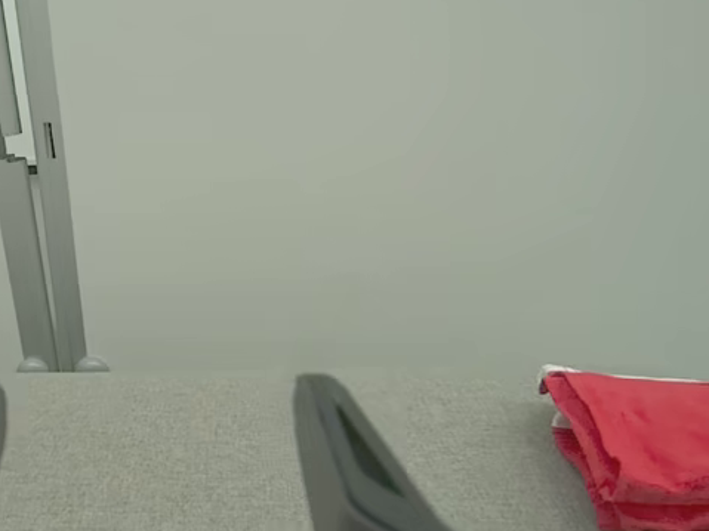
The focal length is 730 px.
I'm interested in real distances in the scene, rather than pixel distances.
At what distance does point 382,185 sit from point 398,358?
0.190 m

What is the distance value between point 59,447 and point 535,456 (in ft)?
0.824

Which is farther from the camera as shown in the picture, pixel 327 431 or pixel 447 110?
pixel 447 110

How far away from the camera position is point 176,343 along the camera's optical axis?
79.1cm

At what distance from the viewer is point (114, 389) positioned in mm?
462

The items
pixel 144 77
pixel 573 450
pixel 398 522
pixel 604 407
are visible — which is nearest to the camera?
pixel 398 522

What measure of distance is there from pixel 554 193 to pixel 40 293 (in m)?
0.524

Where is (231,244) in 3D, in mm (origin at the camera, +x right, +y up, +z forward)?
(-123, 23, 763)

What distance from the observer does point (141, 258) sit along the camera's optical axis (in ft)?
2.469

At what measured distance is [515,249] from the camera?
0.810 m

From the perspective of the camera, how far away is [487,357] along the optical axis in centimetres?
84.6

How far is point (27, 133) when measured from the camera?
0.693 meters

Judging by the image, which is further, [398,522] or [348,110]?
[348,110]

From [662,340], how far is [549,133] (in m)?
0.257

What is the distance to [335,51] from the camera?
0.717 meters

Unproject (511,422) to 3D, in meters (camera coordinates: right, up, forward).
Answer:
(0.085, -0.089, 0.450)

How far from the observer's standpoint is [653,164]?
803 mm

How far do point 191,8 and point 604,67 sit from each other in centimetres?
37.3

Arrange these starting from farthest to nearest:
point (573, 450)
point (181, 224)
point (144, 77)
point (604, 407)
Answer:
point (181, 224)
point (144, 77)
point (573, 450)
point (604, 407)

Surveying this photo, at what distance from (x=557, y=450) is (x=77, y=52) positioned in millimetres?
534

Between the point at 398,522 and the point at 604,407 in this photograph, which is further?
the point at 604,407

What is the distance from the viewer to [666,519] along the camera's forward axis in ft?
1.085

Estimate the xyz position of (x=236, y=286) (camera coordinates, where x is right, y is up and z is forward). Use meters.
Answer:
(-0.121, -0.020, 0.778)
